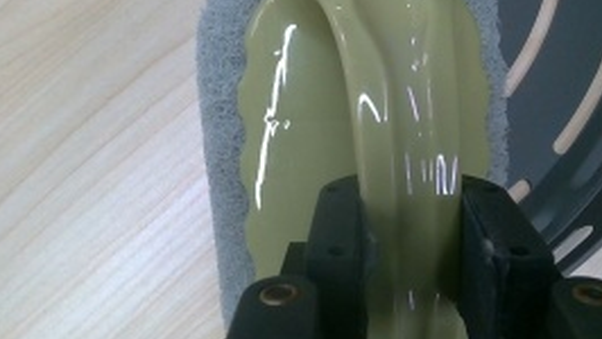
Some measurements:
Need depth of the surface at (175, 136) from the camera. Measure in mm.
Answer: 235 millimetres
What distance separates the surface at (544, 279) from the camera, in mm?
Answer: 71 millimetres
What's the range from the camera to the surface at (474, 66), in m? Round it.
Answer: 0.10 metres
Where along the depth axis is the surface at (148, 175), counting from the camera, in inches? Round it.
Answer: 9 inches
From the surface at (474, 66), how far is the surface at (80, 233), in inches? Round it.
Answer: 8 inches
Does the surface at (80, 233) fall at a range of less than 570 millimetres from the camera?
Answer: yes
